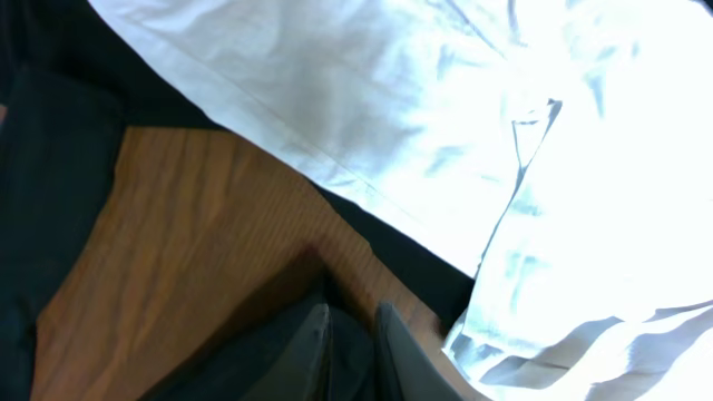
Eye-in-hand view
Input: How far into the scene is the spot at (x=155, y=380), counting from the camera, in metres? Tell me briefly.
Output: 0.270 m.
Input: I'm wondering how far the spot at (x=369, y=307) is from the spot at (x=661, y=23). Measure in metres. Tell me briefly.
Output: 0.223 m or so.
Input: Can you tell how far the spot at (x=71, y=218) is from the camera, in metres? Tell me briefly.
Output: 0.285 m from the camera.
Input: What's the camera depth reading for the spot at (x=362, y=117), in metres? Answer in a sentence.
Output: I'd estimate 0.221 m.
